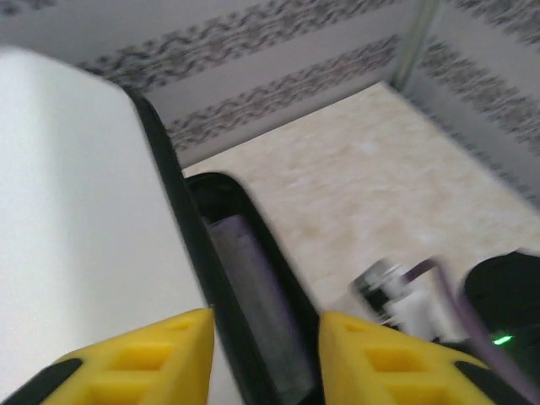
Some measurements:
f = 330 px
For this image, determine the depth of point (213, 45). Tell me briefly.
Looks like 46.1 centimeters.
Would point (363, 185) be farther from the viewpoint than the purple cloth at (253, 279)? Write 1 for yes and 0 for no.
1
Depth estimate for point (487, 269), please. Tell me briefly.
Depth: 20.7 centimeters.
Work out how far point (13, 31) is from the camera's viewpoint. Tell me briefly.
About 33.6 centimeters.
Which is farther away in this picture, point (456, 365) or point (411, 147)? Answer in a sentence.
Point (411, 147) is the farther one.
